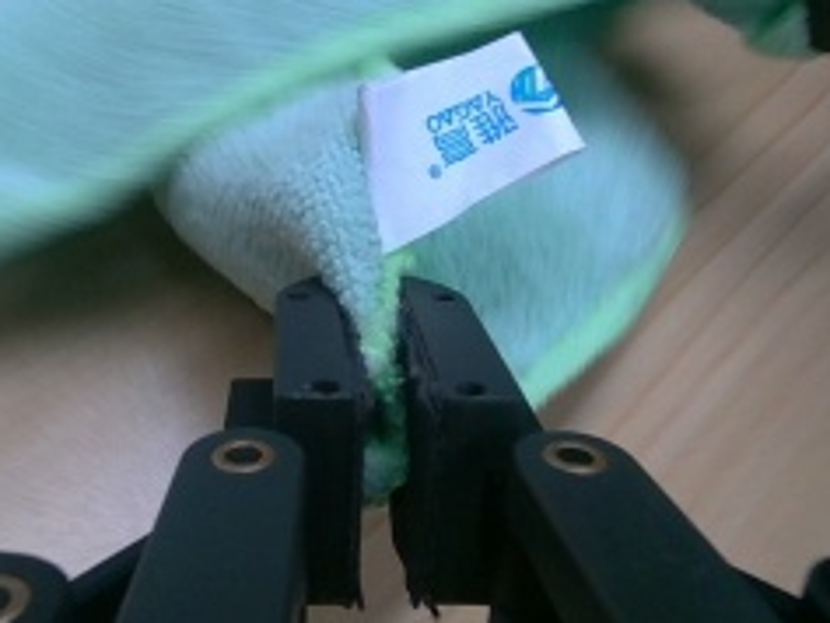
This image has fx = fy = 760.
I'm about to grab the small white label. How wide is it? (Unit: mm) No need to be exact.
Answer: Approximately 22 mm.
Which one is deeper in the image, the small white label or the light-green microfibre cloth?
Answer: The light-green microfibre cloth.
